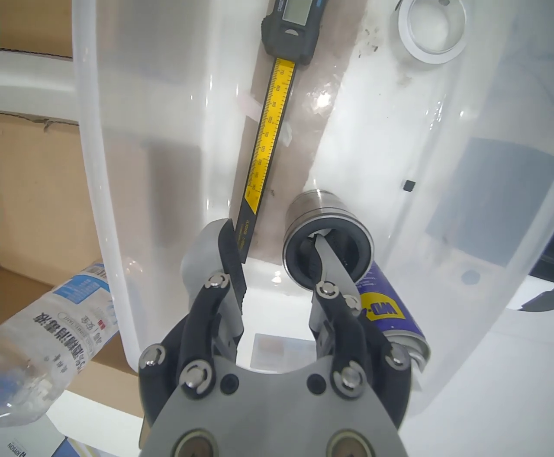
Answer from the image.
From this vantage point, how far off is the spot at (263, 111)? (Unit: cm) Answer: Looks like 14.5 cm.
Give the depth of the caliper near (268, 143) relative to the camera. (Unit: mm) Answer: Maybe 153 mm.
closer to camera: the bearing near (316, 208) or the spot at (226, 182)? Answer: It looks like the bearing near (316, 208) is nearer.
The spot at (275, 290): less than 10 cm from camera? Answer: no
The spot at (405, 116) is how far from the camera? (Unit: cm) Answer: Around 14.5 cm.
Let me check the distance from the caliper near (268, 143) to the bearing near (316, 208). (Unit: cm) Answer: Just about 6.4 cm.
